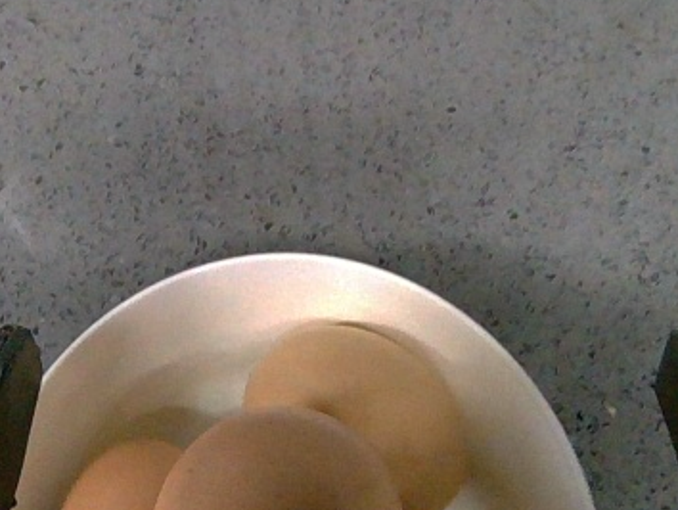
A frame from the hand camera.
<question>The bowl at (x=163, y=363) — how much sideways and how much up or down to line up in cm? Leave out the unit. Count right and up as positive.</question>
<answer>[-3.4, -5.7]</answer>
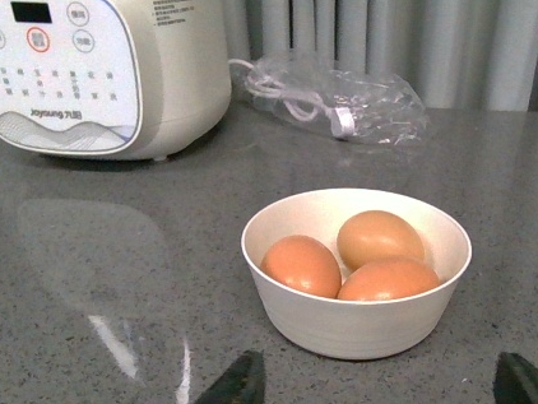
<question>The cream electric cooker at (x=92, y=45) — how much sideways and how much up or down to line up in cm? Leave out the unit. Use signs: + is right and up.</question>
<answer>[-19.2, 1.4]</answer>
